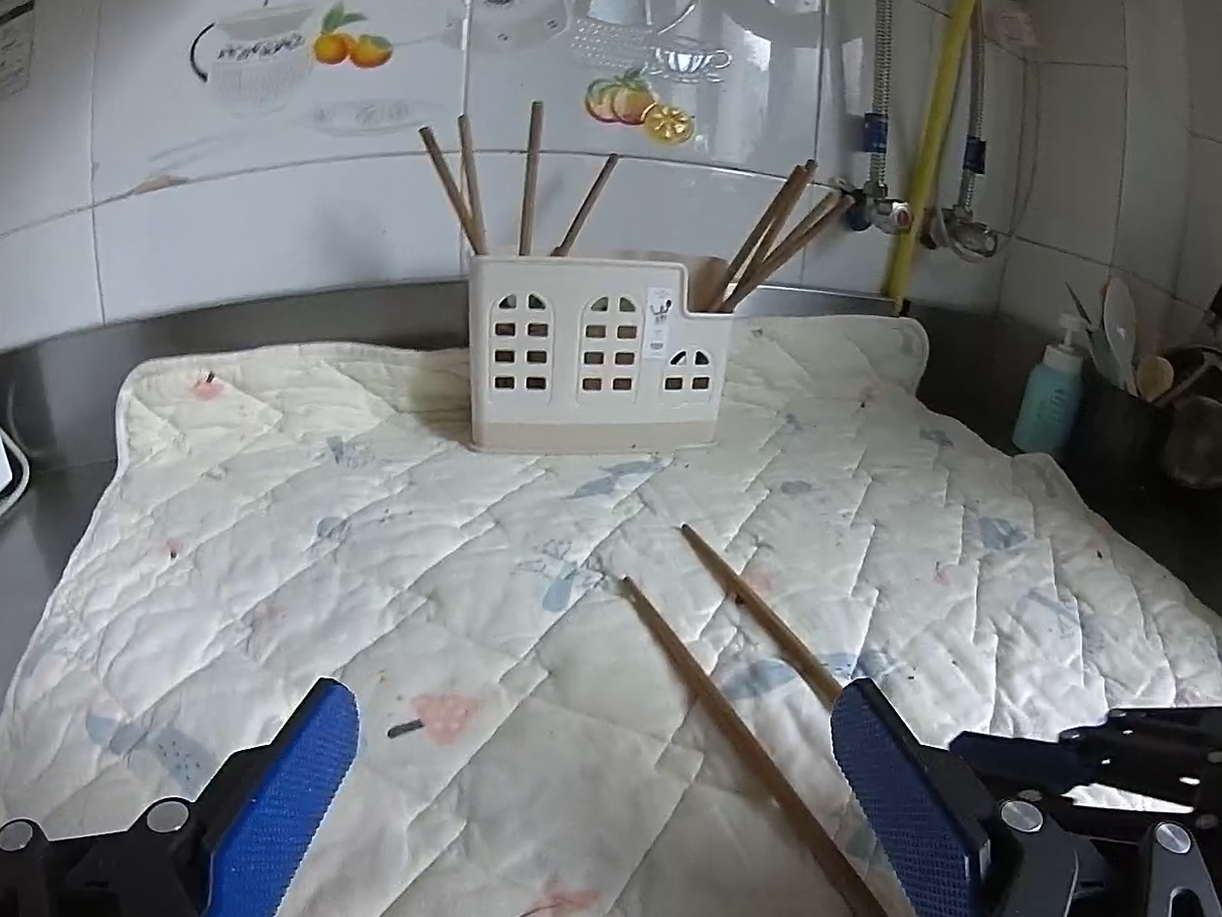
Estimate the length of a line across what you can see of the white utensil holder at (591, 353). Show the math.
Physical span ≈ 18.8 cm
Opposite edges: (471, 355), (727, 355)
Span in pixels = 727 - 471 = 256 px
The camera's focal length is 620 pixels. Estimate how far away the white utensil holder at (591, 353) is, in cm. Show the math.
Depth = focal length * physical span / span in pixels = 620 * 18.8 / 256 = 45.5 cm
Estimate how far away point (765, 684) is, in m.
0.258
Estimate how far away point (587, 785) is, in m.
0.211
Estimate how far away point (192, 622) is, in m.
0.263
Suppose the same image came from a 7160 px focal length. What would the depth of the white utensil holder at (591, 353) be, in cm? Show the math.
Depth = focal length * physical span / span in pixels = 7160 * 18.8 / 256 = 525.8 cm
